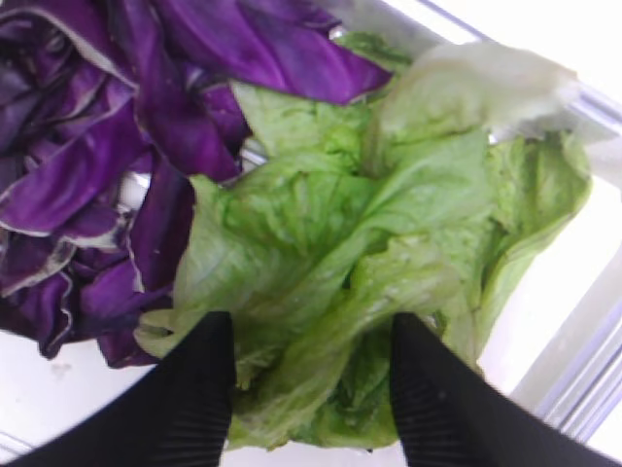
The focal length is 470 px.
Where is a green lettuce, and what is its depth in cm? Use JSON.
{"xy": [370, 219], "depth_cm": 10.8}
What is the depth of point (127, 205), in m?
0.141
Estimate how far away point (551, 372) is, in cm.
16.2
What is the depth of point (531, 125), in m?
0.127
